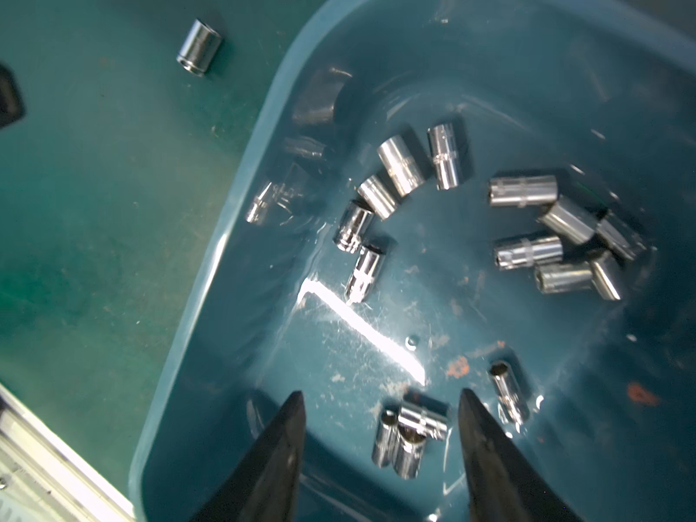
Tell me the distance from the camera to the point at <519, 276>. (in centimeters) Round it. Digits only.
13
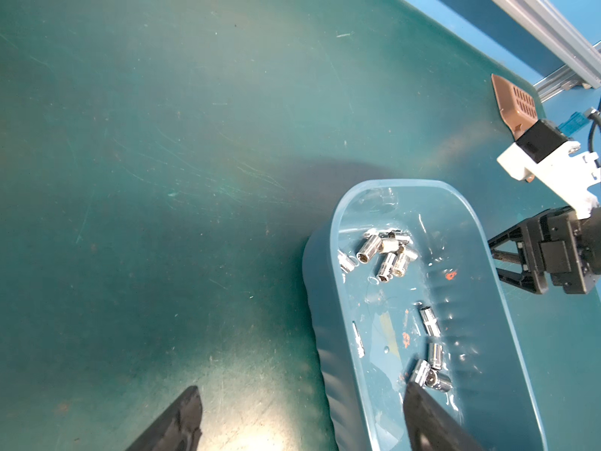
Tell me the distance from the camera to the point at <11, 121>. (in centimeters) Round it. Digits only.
14
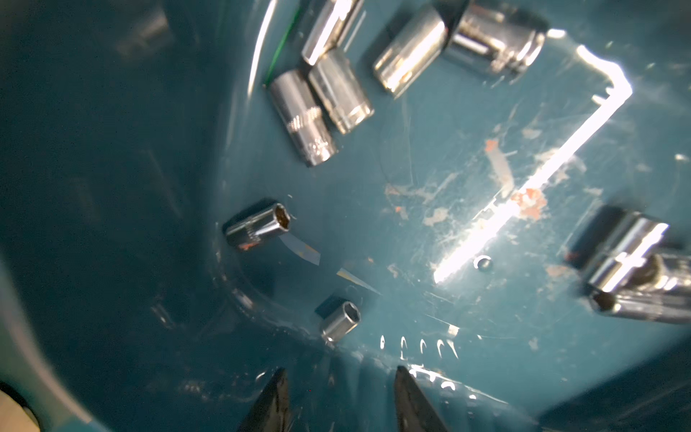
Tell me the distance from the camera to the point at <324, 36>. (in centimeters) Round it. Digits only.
7
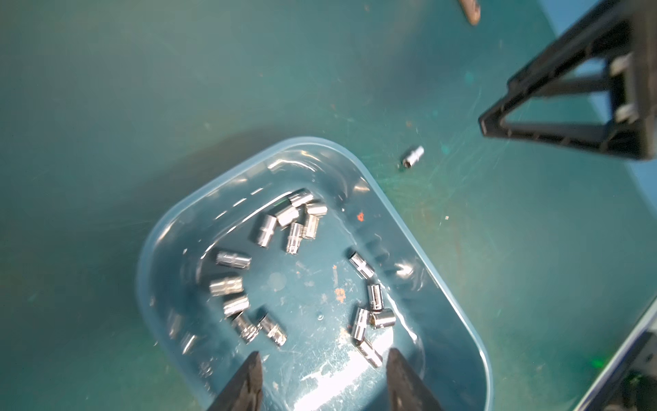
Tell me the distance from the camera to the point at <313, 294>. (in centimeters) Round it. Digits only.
20
